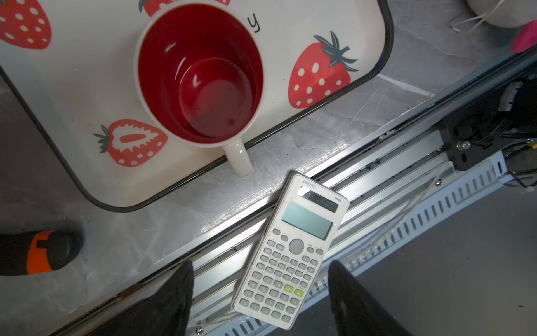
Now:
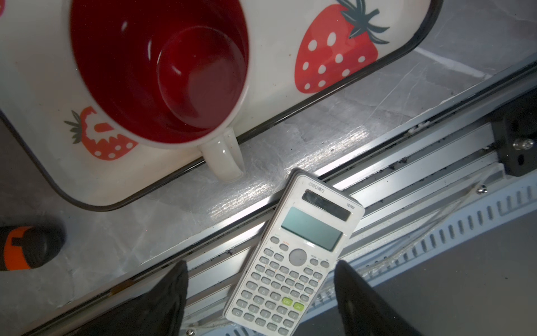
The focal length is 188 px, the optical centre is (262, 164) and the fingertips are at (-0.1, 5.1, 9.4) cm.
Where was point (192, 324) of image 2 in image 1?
[200, 321]
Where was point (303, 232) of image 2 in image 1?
[300, 224]
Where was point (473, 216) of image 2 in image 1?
[435, 205]
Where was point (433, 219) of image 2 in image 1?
[404, 209]
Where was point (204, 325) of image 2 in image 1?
[212, 321]
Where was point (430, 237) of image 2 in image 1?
[403, 224]
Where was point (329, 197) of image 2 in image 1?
[320, 192]
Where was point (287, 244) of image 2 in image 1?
[287, 235]
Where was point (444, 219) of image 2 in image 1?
[413, 209]
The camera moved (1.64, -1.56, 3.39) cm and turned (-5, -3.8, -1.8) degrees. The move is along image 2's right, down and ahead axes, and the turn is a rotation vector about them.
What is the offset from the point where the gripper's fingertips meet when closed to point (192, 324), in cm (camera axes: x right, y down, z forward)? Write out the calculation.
In image 1: (200, 321)
Lens distortion: small
Without the rotation = (200, 321) rotated by (5, 3.8, 1.8) degrees = (213, 291)
Disparity in y = 291 - 324 = -33 px
Pixels from centre = 291 - 164 = 127 px
Depth = (focal length * move down - pixels from centre * move ahead) / disparity = (188 * (-1.56) - 127 * 3.39) / (-33) = (-293.28 - 430.53) / (-33) = -723.81 / (-33) = 21.9 cm
Right of the camera: about -8.1 cm
Down from the camera: about 17.4 cm
Offset = (right, down, depth) - fingertips = (-8.1, 17.4, 21.9) - (-0.1, 5.1, 9.4) = (-8.0, 12.3, 12.5) cm
Would closing now pinch that exact spot? no
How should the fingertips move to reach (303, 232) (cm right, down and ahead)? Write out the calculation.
In image 1: (300, 224)
Lens distortion: small
Without the rotation = (300, 224) rotated by (5, 3.8, 1.8) degrees = (310, 208)
Disparity in y = 208 - 232 = -24 px
Pixels from centre = 208 - 164 = 44 px
Depth = (focal length * move down - pixels from centre * move ahead) / disparity = (188 * (-1.56) - 44 * 3.39) / (-24) = (-293.28 - 149.16) / (-24) = -442.44 / (-24) = 18.4 cm
Right of the camera: about 4.1 cm
Down from the camera: about 6.2 cm
Offset = (right, down, depth) - fingertips = (4.1, 6.2, 18.4) - (-0.1, 5.1, 9.4) = (4.2, 1.1, 9.0) cm
Would closing now pinch that exact spot? no
